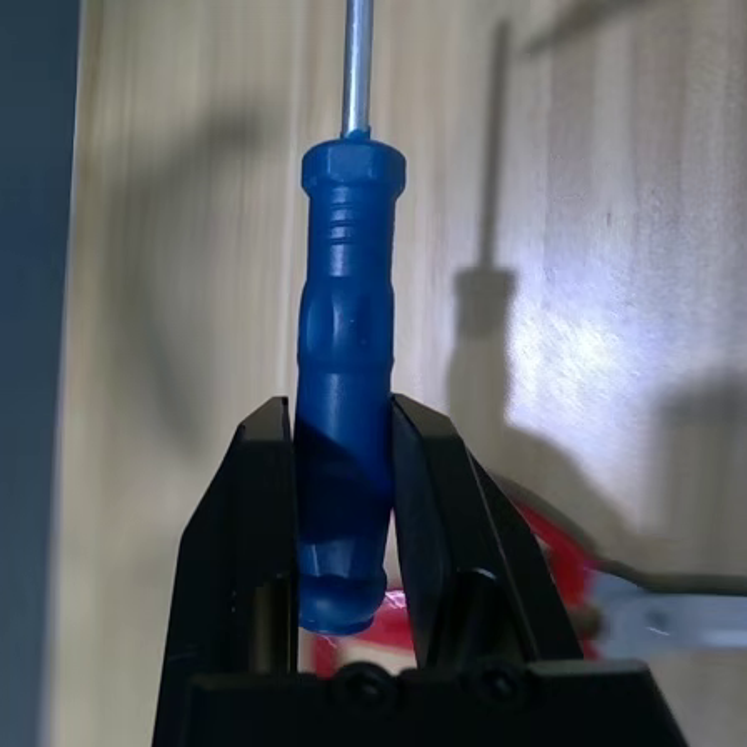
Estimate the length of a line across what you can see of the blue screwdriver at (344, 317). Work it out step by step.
Real size ≈ 1.7 cm
Edge pixels: (299, 317), (393, 319)
Apparent size = √((393 - 299)² + (319 - 317)²) = 94 px
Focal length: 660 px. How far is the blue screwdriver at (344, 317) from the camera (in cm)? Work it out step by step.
Distance from the camera = focal length × real size / apparent size = 660 × 1.7 / 94 = 11.9 cm
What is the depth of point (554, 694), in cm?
6.0
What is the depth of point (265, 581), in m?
0.08
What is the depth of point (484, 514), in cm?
9.2
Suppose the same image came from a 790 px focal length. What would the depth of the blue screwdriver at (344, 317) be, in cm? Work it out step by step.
Distance from the camera = focal length × real size / apparent size = 790 × 1.7 / 94 = 14.3 cm
